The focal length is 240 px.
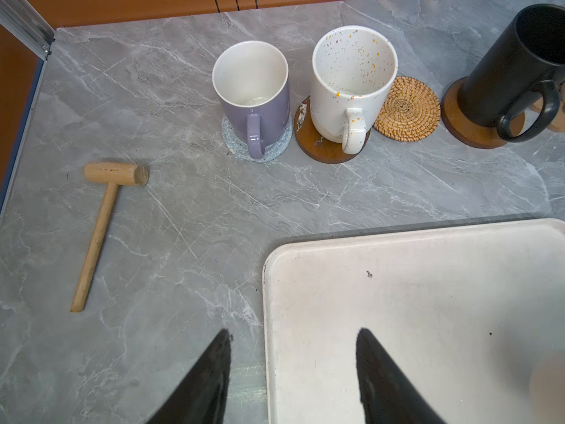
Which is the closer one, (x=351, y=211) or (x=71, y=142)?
(x=351, y=211)

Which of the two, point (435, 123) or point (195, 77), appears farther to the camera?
point (195, 77)

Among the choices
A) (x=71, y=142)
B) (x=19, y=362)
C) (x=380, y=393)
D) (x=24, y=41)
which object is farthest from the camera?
(x=24, y=41)

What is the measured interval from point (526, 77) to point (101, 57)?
61.1 centimetres

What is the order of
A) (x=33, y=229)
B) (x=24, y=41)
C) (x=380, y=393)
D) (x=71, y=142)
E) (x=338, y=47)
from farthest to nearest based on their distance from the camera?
1. (x=24, y=41)
2. (x=71, y=142)
3. (x=33, y=229)
4. (x=338, y=47)
5. (x=380, y=393)

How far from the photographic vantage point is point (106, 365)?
0.28 metres

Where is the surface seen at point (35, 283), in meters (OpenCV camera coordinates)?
(-0.311, 0.084, 0.320)

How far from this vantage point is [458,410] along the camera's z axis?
0.781 ft

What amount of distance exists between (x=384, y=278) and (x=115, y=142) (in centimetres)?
41.9

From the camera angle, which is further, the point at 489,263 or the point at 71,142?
the point at 71,142

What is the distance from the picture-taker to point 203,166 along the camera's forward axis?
345mm

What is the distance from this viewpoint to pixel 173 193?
1.107 feet

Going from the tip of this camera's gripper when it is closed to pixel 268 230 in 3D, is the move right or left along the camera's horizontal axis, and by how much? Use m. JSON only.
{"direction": "left", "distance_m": 0.023}

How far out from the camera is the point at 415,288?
27.3 centimetres

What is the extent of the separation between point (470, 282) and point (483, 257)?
34 millimetres

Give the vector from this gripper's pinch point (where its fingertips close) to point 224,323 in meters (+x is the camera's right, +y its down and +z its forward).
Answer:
(-0.073, 0.074, 0.189)

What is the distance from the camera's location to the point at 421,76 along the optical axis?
1.170ft

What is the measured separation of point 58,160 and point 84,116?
0.248 ft

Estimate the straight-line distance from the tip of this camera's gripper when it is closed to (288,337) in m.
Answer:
0.20

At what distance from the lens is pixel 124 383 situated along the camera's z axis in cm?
27.8

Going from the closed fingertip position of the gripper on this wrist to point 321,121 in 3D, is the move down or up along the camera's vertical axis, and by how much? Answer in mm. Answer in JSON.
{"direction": "up", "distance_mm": 153}

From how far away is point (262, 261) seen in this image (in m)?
0.30

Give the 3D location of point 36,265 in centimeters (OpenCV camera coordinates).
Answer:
(-31.6, 6.5, 32.6)

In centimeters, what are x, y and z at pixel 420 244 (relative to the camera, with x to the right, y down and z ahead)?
(17.1, 3.8, 28.5)

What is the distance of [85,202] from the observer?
13.60 inches

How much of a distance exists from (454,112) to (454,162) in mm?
68

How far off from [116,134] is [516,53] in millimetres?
520
